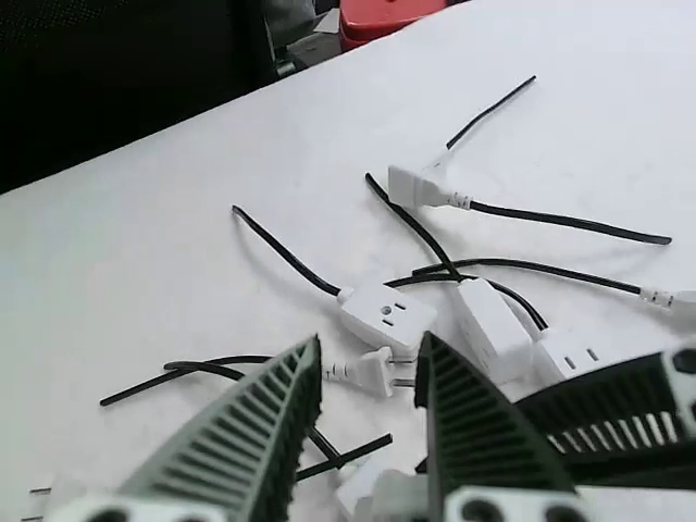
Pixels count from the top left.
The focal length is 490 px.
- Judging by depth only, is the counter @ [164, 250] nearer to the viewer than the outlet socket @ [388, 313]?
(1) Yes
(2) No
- 2
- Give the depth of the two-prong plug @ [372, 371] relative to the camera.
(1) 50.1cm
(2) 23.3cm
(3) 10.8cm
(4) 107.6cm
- 2
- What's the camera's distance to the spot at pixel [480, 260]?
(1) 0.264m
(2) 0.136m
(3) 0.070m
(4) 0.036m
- 1
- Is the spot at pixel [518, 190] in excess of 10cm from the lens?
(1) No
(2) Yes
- 2
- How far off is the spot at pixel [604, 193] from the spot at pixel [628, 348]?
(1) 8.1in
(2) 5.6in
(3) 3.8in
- 3
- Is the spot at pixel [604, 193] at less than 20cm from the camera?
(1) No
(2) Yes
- 1
